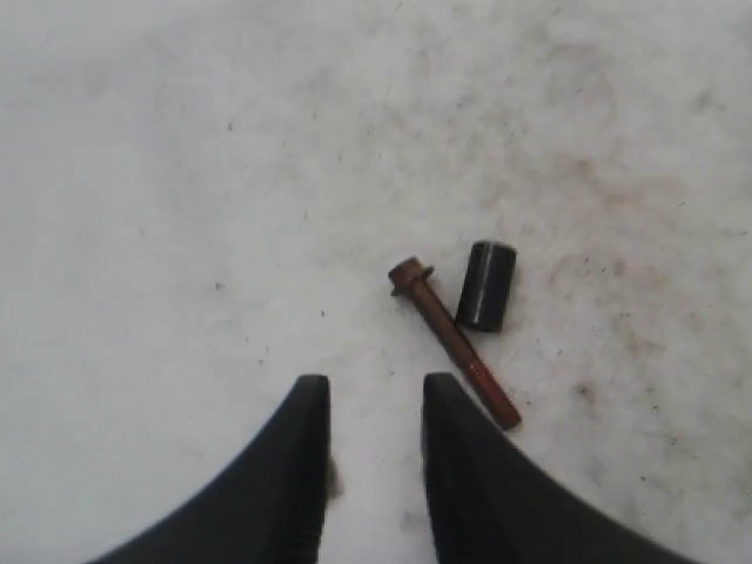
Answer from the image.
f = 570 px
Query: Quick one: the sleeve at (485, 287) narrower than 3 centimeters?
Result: Yes
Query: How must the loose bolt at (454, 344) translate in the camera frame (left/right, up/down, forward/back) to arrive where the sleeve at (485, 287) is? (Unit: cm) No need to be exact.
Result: Right: 1 centimeter, then up: 2 centimeters, then back: 0 centimeters
